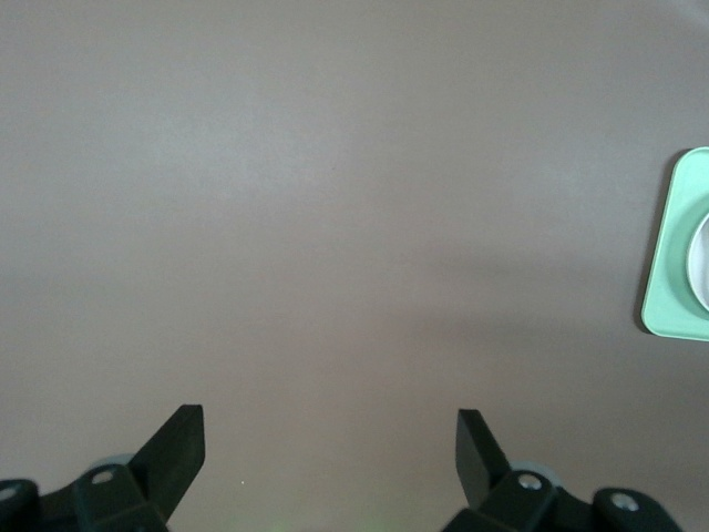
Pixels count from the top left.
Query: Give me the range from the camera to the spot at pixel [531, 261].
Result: Estimated at 61.6 cm.
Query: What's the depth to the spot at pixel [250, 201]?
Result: 61.6 cm.
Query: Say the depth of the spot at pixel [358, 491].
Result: Looks like 68.4 cm.
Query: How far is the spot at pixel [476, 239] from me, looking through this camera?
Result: Maybe 61.4 cm.
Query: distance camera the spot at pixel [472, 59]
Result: The spot at pixel [472, 59] sits about 57.6 cm away.
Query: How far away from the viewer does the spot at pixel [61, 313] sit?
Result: 65.2 cm.
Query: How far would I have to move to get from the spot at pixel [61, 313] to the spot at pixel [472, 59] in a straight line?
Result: They're about 70.6 cm apart.
